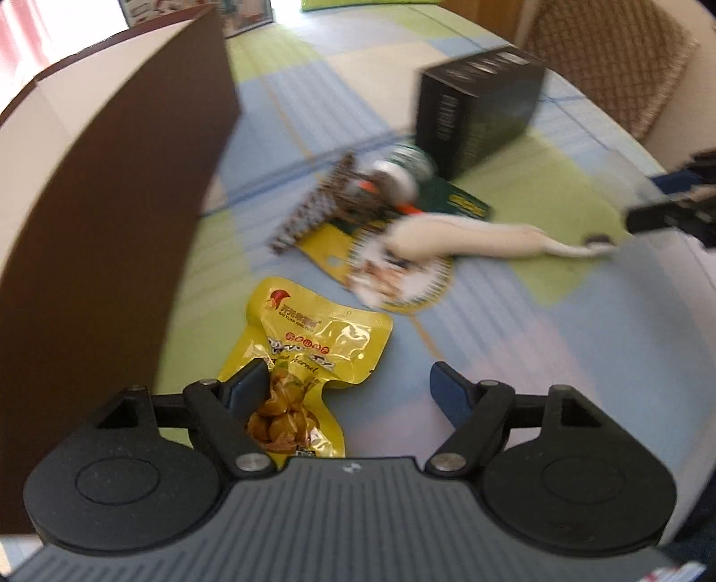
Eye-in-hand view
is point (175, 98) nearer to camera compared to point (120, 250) nope
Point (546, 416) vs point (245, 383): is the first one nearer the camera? yep
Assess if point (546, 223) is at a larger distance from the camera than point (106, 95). yep
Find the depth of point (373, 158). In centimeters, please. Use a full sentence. The camera sees point (373, 158) at a depth of 24.3 centimeters.
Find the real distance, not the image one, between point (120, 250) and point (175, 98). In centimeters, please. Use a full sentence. The distance from point (120, 250) to point (175, 98) is 10.1 centimeters.
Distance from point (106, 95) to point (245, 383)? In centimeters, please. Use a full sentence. The estimated distance from point (106, 95) to point (245, 383) is 15.1 centimeters.
